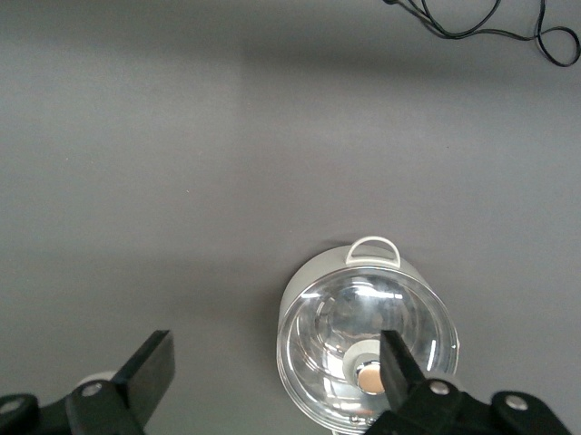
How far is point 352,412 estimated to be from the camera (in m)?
0.478

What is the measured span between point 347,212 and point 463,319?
27.3 centimetres

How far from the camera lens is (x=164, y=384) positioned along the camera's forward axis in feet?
0.470

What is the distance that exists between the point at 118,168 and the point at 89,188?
6.1 centimetres

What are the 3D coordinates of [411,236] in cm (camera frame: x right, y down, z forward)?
(19.5, 3.0, 57.8)

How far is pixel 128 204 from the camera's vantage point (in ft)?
1.898

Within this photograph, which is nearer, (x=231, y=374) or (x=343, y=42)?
(x=343, y=42)

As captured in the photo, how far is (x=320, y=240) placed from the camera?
0.580 meters

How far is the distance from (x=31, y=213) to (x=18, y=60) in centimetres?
24.5

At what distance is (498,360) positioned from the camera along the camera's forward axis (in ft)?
1.979

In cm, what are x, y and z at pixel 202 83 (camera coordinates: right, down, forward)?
(-14.2, -21.3, 55.1)

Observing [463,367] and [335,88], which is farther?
[463,367]

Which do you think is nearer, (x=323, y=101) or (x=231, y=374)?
(x=323, y=101)

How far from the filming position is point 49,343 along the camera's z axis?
61.3cm

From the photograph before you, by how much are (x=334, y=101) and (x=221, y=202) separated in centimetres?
24.3

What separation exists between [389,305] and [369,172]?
22.3 centimetres

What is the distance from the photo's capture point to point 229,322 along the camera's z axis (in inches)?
23.71

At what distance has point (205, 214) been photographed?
1.895ft

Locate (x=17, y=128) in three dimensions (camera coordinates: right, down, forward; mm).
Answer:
(-448, -148, 566)

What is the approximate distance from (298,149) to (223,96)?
14.3cm

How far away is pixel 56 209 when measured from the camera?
1.909ft
